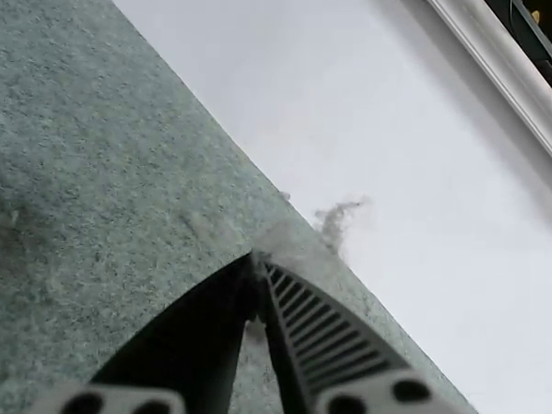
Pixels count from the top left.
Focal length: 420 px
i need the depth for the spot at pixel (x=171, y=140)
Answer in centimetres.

About 35.0 cm

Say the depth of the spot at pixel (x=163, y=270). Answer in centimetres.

About 25.9 cm

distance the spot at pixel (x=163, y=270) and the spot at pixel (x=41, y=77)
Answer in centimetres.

About 15.4 cm

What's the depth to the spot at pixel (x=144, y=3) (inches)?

About 17.1 in

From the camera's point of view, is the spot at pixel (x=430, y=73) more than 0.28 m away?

Yep

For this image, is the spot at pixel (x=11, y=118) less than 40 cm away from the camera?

Yep

